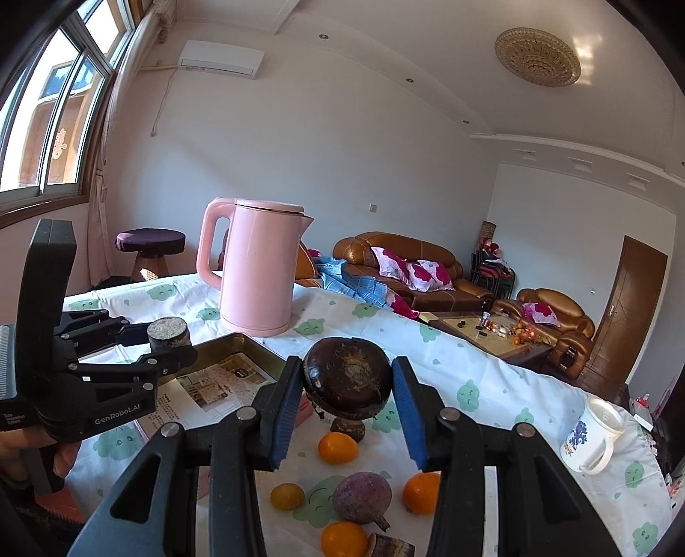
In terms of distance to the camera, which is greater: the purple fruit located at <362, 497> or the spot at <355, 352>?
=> I'd go with the purple fruit located at <362, 497>.
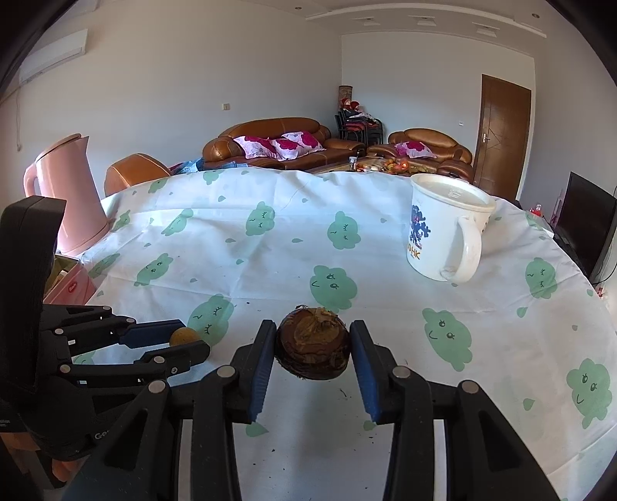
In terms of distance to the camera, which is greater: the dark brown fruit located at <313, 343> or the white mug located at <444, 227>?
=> I'd go with the white mug.
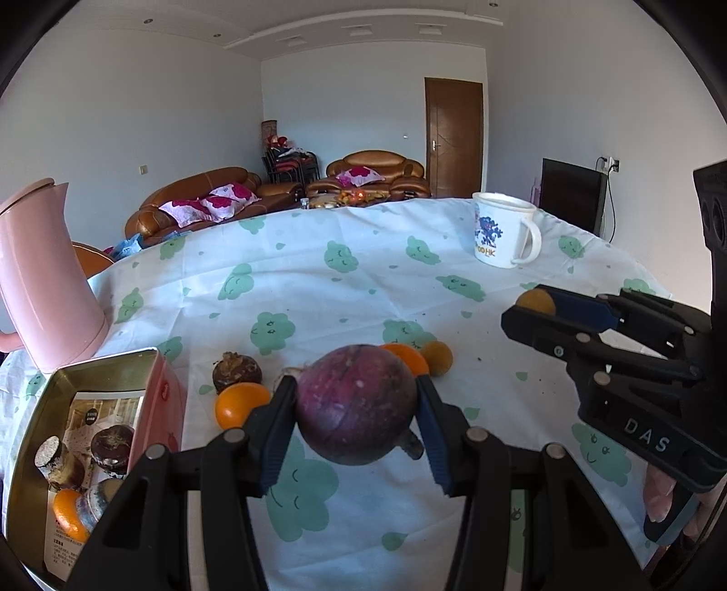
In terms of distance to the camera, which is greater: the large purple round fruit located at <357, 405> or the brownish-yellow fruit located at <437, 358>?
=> I'd go with the brownish-yellow fruit.
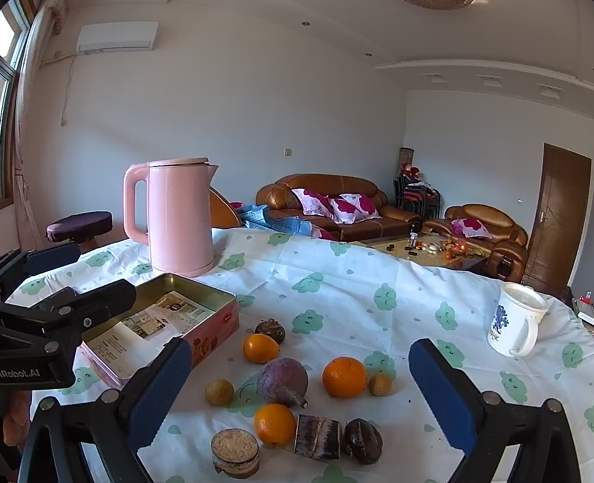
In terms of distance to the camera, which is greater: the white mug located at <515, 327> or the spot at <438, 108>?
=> I'd go with the spot at <438, 108>.
